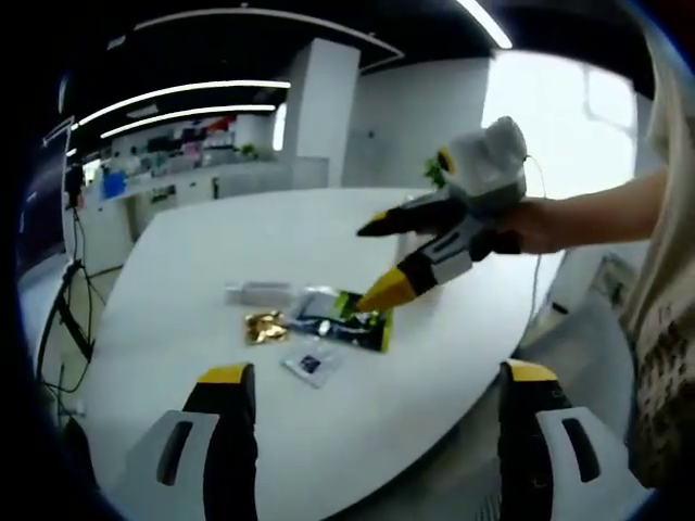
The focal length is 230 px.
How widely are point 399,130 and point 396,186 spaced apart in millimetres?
776

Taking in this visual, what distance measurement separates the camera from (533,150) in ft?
5.331

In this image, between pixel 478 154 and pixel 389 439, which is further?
pixel 389 439

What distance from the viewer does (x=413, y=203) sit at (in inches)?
10.03

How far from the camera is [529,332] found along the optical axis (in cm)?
34.3

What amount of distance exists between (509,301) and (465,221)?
0.360m

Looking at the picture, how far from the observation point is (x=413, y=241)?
35.0 centimetres

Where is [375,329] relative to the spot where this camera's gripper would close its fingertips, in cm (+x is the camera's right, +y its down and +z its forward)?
(1.0, 4.0, 20.3)

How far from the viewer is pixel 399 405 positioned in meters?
0.223

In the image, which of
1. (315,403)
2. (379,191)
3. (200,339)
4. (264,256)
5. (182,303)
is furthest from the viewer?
(379,191)

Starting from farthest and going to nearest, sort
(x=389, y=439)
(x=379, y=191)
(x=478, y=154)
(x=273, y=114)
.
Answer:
(x=273, y=114), (x=379, y=191), (x=389, y=439), (x=478, y=154)

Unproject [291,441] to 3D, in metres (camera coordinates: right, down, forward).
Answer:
(-0.076, 0.170, 0.168)

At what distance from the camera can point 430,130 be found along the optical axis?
2.361 metres

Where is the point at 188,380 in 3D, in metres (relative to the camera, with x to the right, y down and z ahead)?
(-0.221, 0.138, 0.189)

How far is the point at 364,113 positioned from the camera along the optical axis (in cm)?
294.6

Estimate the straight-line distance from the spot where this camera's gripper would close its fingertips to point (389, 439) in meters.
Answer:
0.139

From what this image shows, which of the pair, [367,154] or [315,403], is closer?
[315,403]

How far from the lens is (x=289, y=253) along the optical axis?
0.505 m

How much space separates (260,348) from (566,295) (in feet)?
8.487

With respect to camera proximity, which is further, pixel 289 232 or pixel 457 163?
pixel 289 232

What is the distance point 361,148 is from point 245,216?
2.977m

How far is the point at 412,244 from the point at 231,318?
302 millimetres

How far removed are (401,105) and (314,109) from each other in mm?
1147

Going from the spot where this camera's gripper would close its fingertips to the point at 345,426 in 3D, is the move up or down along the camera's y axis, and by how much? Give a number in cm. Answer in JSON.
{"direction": "down", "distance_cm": 11.2}

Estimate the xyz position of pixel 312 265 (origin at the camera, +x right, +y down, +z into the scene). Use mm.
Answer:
(-120, -4, 471)

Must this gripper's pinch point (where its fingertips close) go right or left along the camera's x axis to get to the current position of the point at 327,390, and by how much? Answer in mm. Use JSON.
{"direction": "left", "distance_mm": 45}

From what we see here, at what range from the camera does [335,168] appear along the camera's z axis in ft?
9.356
